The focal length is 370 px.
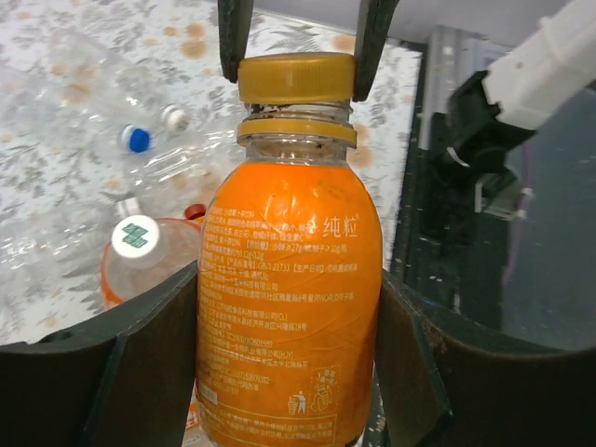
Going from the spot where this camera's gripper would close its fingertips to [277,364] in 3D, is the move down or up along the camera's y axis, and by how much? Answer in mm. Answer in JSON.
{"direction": "down", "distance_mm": 19}

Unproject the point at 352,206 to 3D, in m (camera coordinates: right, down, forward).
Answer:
(0.018, -0.006, 0.106)

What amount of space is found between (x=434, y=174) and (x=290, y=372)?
1.464 feet

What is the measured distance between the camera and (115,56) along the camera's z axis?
0.540 metres

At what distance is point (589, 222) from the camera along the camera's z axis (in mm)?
488

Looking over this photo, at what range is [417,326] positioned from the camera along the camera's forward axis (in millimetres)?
89

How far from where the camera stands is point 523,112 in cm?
34.0

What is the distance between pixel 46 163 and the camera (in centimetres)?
46.1

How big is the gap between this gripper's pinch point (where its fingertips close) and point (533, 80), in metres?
0.310

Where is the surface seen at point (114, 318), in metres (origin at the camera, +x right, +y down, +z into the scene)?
(-0.041, 0.021, 0.084)

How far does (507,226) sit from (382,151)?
192mm

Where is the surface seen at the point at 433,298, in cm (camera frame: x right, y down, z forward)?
(16.9, 8.5, 43.1)

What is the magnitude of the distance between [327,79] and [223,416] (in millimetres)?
89

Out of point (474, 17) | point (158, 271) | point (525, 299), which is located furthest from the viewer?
point (474, 17)

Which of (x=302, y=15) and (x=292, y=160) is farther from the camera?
(x=302, y=15)

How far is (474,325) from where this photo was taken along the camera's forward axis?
0.085 m

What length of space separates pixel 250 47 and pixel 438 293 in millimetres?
453

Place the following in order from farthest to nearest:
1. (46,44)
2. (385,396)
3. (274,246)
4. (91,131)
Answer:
(46,44) → (91,131) → (274,246) → (385,396)

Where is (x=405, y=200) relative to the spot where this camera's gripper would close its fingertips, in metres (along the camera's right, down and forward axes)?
(0.153, -0.053, 0.332)

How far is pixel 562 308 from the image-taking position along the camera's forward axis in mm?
436

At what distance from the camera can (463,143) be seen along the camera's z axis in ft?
1.281

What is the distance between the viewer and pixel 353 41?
59.1 cm

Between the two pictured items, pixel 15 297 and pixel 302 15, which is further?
pixel 302 15

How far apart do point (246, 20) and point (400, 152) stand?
0.429 meters

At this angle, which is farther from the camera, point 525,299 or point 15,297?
point 525,299

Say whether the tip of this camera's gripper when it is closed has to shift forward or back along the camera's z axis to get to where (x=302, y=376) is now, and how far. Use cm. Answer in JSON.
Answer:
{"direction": "back", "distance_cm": 4.9}

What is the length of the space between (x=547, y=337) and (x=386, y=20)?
456 mm
